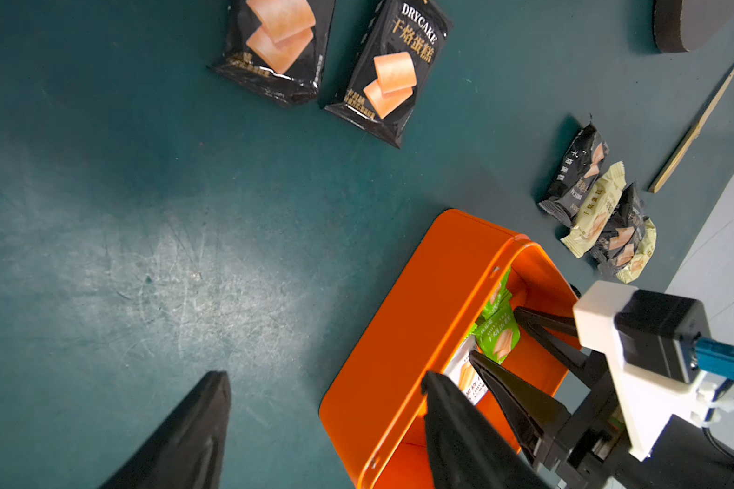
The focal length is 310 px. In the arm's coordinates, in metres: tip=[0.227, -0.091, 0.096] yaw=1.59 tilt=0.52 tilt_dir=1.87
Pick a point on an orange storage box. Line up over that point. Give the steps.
Orange storage box: pixel (370, 411)
Spot straight below the gripper: (250, 268)
Error right in the image ~ 0.058 m
Error up in the image ~ -0.091 m
Image right, in the arm's axes = (cos(yaw), sin(yaw)) = (cos(1.59), sin(1.59)) = (-0.019, 1.000)
Image up, in the arm's axes = (-sin(yaw), cos(yaw)) = (-1.000, -0.019)
Move = error right * image right + error up * image up = 0.058 * (-0.019, 1.000) + (-0.091) * (-1.000, -0.019) = (0.090, 0.060) m
New position = tip + move = (0.227, -0.091) + (0.090, 0.060) = (0.317, -0.031) m
Length of the move = sqrt(0.090**2 + 0.060**2) = 0.108 m
Lined up to begin with (within 0.02 m)? 0.108 >= 0.02, so no
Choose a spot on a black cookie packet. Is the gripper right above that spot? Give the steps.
Black cookie packet: pixel (574, 180)
Spot straight below the gripper: (250, 268)
Error right in the image ~ 0.282 m
Error up in the image ~ 0.017 m
Image right, in the arm's axes = (cos(yaw), sin(yaw)) = (cos(1.59), sin(1.59)) = (-0.019, 1.000)
Image up, in the arm's axes = (-sin(yaw), cos(yaw)) = (-1.000, -0.019)
Move = error right * image right + error up * image up = 0.282 * (-0.019, 1.000) + 0.017 * (-1.000, -0.019) = (-0.022, 0.282) m
New position = tip + move = (0.227, -0.091) + (-0.022, 0.282) = (0.205, 0.191) m
Length of the move = sqrt((-0.022)**2 + 0.282**2) = 0.283 m
Lined up (within 0.02 m)? 0.283 >= 0.02, so no
